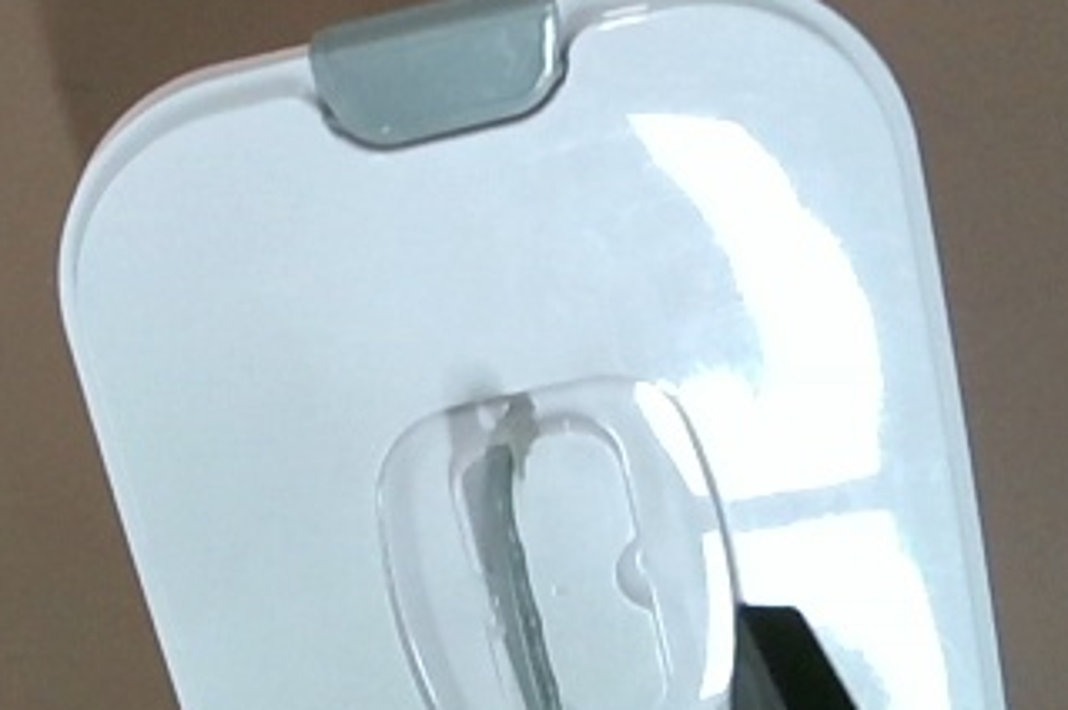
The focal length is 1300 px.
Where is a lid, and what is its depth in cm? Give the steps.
Location: (507, 326)
Edge pixels: (142, 579), (955, 394)
Apparent size = sqrt((955 - 142)^2 + (579 - 394)^2) = 834 px
True size ≈ 23.7 cm
Depth = focal length * true size / apparent size = 1300 * 23.7 / 834 = 36.9 cm
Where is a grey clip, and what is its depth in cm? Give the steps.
Location: (463, 65)
Edge pixels: (318, 98), (559, 40)
Apparent size = sqrt((559 - 318)^2 + (98 - 40)^2) = 248 px
True size ≈ 6.4 cm
Depth = focal length * true size / apparent size = 1300 * 6.4 / 248 = 33.5 cm
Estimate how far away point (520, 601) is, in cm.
37.3
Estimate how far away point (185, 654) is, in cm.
38.1
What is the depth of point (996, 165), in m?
0.494
